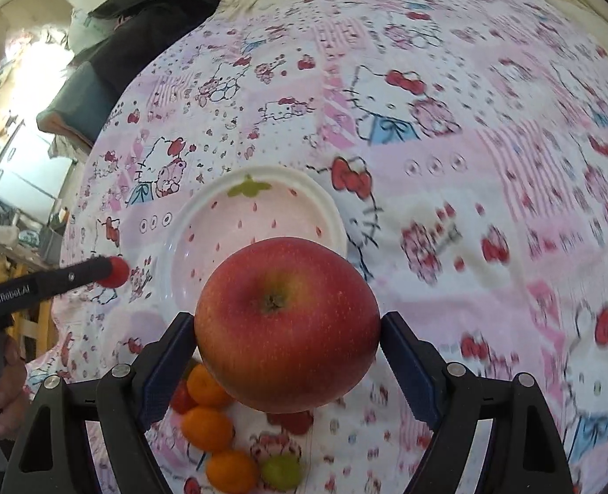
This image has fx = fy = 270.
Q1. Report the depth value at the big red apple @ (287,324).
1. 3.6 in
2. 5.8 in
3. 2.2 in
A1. 1.

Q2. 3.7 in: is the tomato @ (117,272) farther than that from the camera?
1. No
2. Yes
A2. 2.

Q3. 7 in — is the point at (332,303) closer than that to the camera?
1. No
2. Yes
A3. 2.

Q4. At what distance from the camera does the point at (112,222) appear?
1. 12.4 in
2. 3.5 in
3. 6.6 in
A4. 1.

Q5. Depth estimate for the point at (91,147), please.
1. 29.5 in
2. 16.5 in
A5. 2.

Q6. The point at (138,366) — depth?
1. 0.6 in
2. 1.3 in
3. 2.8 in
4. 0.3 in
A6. 3.

